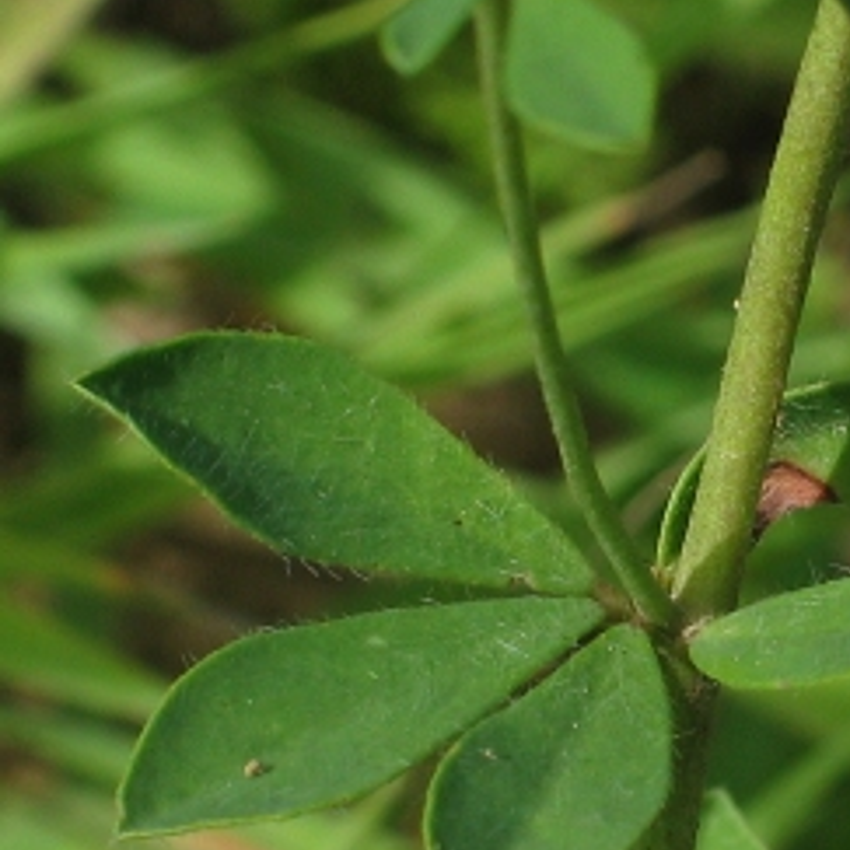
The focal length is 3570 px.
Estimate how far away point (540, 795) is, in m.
0.109
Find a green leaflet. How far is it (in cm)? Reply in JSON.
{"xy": [334, 463], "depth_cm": 11.7}
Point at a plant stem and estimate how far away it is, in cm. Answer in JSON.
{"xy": [767, 313], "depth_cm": 11.2}
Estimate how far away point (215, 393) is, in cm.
11.6
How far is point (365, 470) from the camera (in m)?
0.117
